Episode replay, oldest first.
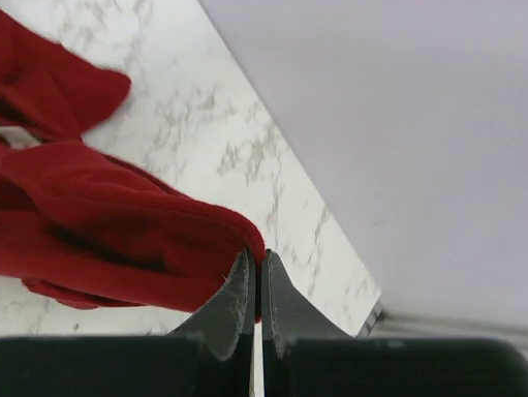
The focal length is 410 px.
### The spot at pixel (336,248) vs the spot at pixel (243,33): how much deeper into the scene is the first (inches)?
4.5 in

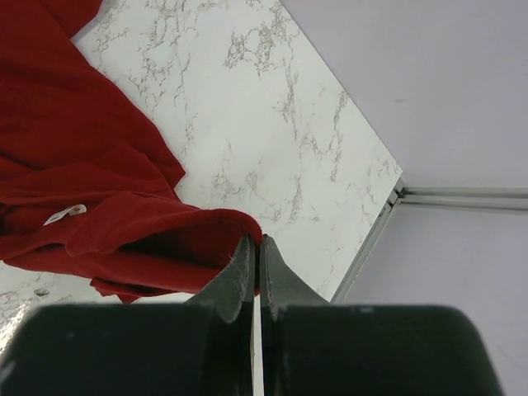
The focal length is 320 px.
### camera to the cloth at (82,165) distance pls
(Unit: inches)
12.8 in

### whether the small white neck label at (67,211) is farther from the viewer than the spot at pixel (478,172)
no

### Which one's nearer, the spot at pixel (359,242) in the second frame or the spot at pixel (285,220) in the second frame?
the spot at pixel (285,220) in the second frame

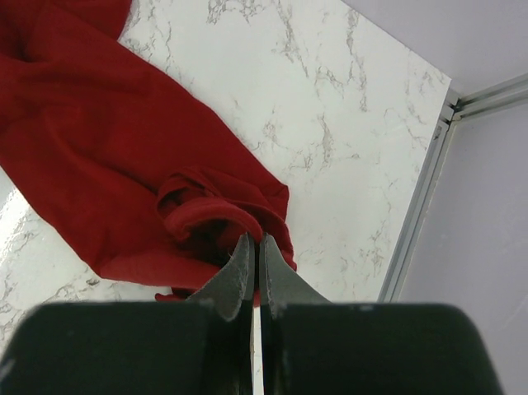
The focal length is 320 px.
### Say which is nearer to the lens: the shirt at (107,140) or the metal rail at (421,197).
the shirt

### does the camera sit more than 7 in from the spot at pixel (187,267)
yes

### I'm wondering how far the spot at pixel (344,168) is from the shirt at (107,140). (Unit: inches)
11.8 in

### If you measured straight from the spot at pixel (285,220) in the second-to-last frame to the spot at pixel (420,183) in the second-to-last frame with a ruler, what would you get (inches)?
12.1 in

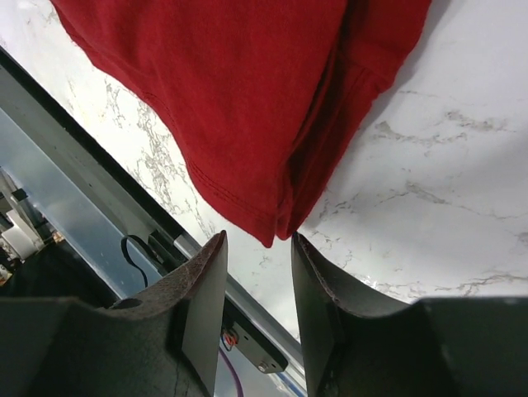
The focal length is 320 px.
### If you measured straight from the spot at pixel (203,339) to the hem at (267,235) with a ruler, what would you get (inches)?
2.7 in

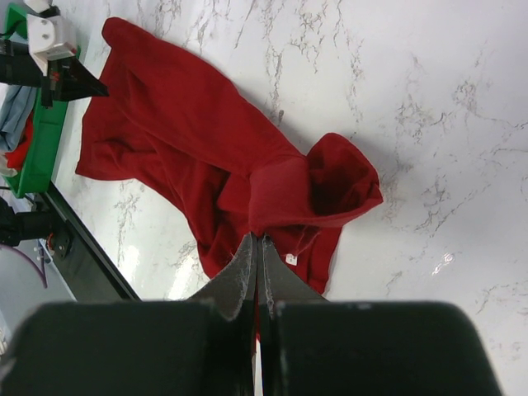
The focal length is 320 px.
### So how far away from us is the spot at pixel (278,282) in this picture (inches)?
3.6 in

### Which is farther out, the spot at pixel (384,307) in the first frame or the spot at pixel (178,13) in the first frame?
the spot at pixel (384,307) in the first frame

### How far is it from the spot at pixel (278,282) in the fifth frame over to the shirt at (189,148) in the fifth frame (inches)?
14.8 in

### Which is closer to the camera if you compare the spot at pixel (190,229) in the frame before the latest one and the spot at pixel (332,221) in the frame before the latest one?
the spot at pixel (332,221) in the frame before the latest one

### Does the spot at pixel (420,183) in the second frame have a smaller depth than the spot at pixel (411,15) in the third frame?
no

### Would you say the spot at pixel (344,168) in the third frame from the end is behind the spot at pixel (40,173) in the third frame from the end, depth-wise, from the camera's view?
yes

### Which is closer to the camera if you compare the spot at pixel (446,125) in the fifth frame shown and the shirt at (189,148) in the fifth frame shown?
the spot at pixel (446,125) in the fifth frame shown

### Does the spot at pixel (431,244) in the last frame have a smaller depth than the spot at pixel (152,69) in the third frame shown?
yes

